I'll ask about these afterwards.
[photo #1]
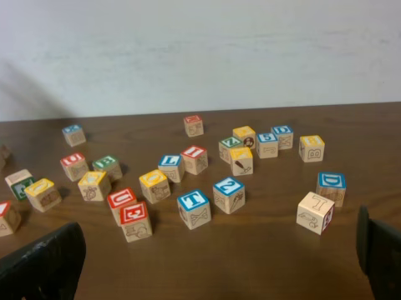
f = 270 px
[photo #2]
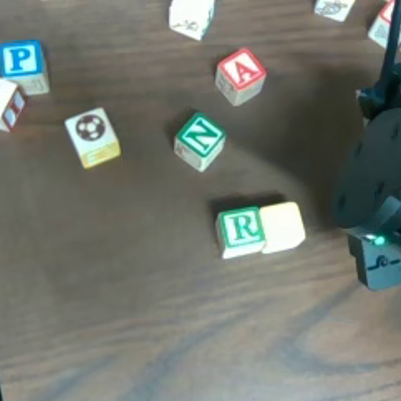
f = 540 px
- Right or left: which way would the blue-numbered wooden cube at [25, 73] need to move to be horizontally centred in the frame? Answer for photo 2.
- Right.
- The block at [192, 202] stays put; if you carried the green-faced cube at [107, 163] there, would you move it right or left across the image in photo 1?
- Right.
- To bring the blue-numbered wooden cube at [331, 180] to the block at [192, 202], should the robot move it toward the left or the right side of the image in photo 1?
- Left.
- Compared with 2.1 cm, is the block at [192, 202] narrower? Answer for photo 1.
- No.
